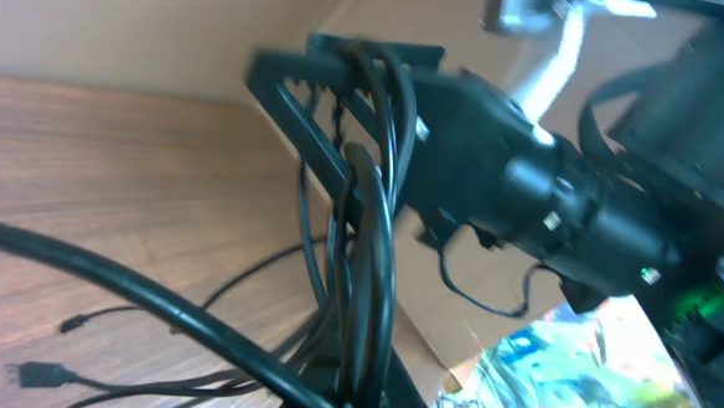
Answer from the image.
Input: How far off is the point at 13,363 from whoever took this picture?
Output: Roughly 0.376 m
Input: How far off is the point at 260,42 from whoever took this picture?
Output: Roughly 0.854 m
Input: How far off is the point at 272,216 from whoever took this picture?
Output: Roughly 0.795 m
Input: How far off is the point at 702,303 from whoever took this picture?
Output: Roughly 0.177 m
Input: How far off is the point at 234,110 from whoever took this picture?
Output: Roughly 0.948 m
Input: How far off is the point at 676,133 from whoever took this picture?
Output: Roughly 0.173 m
